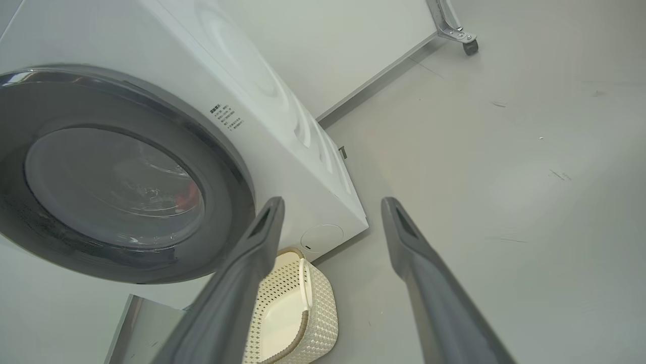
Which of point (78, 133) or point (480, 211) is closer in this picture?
point (78, 133)

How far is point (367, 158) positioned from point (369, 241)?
31.6 cm

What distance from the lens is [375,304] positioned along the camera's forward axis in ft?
1.74

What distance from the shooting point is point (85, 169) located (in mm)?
449

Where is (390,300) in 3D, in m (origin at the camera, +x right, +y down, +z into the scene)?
(0.143, 0.207, 0.512)

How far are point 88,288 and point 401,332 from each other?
1.31m

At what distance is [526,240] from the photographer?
424mm

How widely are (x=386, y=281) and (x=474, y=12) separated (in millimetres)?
1110

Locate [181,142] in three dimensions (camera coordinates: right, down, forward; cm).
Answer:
(-22.0, -9.1, 38.2)

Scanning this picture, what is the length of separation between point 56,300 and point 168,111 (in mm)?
1141

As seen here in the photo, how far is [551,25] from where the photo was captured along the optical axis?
2.170 ft

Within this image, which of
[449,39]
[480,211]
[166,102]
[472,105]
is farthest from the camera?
[449,39]

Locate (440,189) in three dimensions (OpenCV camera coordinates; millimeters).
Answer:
(285, -27, 591)

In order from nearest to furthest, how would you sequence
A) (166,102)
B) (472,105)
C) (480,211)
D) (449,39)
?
(166,102), (480,211), (472,105), (449,39)

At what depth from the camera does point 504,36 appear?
0.76 meters

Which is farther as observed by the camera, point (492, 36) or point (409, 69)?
point (409, 69)

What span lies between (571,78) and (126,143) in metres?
0.94

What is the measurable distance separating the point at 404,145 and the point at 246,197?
524 mm

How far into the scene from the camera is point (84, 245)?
51.6 cm

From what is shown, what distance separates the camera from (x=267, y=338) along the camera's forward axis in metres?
0.64

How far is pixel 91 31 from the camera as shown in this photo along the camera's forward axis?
29.7 centimetres

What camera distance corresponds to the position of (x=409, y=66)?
1.00 m

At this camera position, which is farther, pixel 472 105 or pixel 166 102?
pixel 472 105
